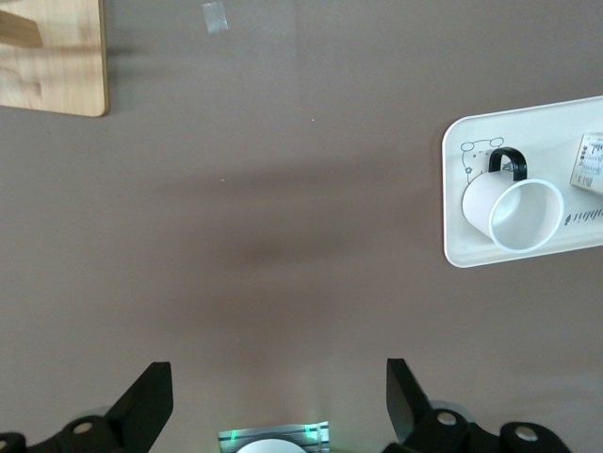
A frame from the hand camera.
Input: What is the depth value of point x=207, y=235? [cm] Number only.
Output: 51.0
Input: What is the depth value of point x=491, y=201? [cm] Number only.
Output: 46.4
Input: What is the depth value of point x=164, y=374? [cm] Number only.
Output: 14.4
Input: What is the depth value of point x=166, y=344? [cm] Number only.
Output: 56.6
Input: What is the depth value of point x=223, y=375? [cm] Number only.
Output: 59.2
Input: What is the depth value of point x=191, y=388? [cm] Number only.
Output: 59.7
